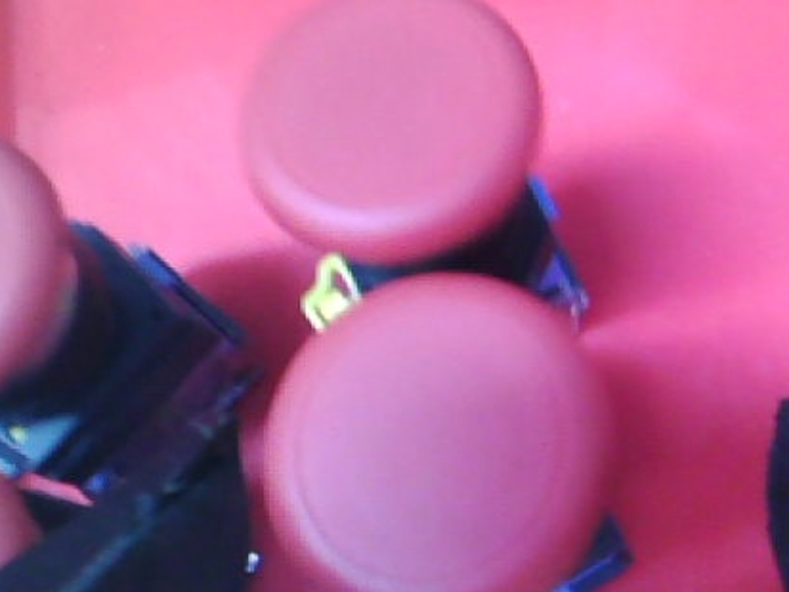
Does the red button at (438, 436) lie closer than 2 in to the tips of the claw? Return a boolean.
True
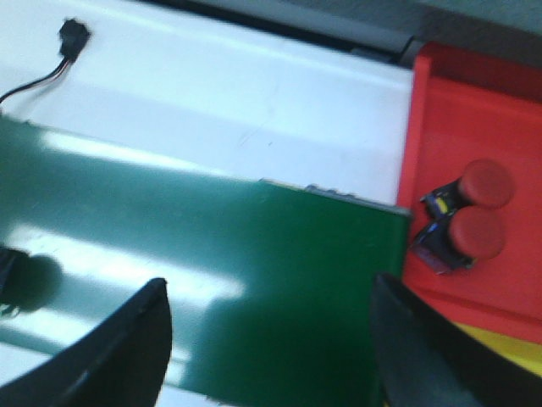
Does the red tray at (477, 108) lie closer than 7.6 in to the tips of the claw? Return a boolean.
False
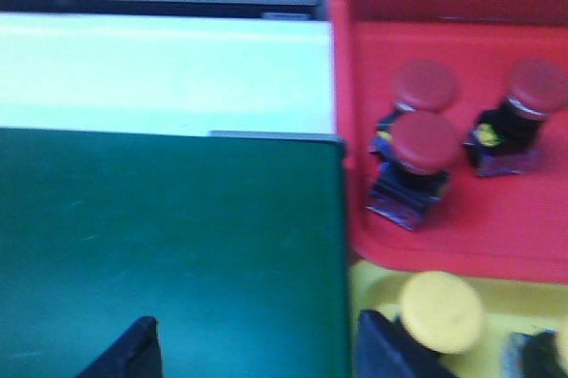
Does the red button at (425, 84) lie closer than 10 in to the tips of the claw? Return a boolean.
True
